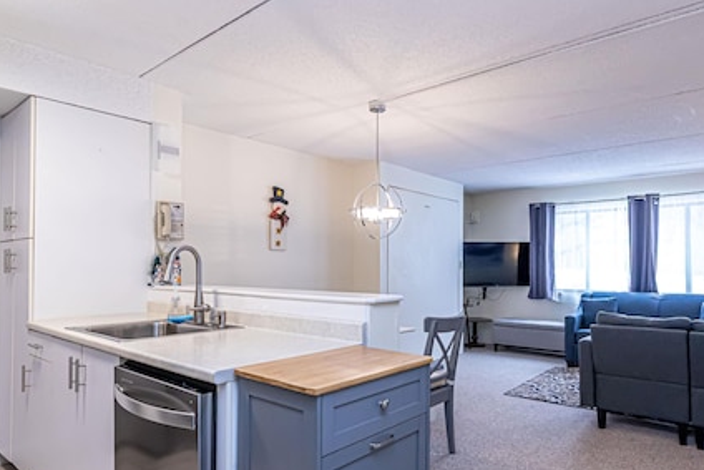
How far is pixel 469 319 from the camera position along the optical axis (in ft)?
24.3

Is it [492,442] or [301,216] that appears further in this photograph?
[301,216]

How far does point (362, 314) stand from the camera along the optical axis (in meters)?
1.95

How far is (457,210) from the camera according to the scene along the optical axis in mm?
6554

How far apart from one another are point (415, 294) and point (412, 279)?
7.6 inches

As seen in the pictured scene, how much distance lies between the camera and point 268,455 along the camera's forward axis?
141 centimetres

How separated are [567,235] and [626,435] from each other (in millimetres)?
3959

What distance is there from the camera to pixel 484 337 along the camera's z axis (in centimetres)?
737

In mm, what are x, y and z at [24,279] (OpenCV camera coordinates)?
(-1799, 259, 2823)

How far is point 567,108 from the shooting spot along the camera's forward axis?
3531mm

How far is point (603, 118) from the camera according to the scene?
3.73 metres

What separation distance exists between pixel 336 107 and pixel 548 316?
15.9ft

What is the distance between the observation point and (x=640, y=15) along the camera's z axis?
7.38 ft

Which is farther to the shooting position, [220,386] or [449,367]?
[449,367]

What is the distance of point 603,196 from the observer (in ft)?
21.1

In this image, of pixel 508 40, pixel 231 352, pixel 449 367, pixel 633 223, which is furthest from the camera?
pixel 633 223

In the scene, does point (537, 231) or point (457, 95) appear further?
point (537, 231)

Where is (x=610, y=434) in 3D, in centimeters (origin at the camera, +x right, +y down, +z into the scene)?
(190, 147, 330)

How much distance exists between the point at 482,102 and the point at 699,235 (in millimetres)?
4136

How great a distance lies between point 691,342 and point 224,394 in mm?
3077

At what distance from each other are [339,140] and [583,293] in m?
4.12

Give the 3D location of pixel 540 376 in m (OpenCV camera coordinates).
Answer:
(2.11, 1.58, 5.13)

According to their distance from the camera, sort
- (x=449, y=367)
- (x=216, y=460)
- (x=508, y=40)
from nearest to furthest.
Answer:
(x=216, y=460)
(x=508, y=40)
(x=449, y=367)
